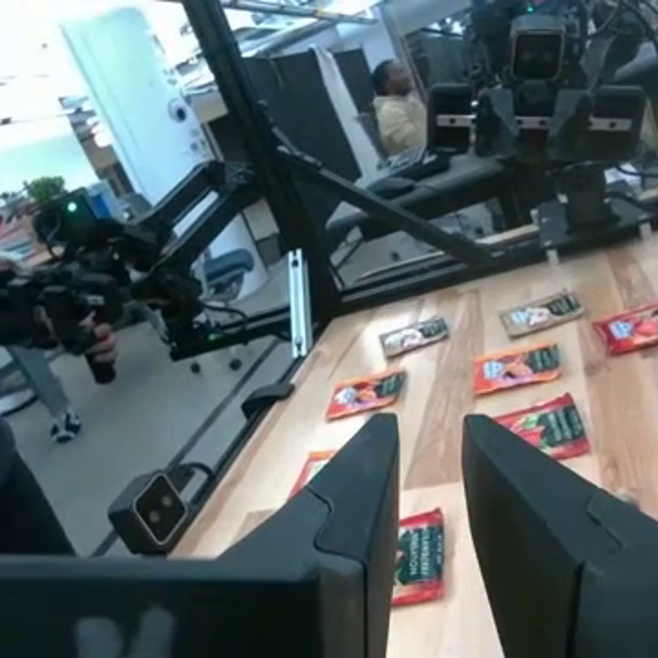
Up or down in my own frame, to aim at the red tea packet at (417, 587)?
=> Down.
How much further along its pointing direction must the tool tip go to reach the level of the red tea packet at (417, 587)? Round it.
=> 0.16 m.
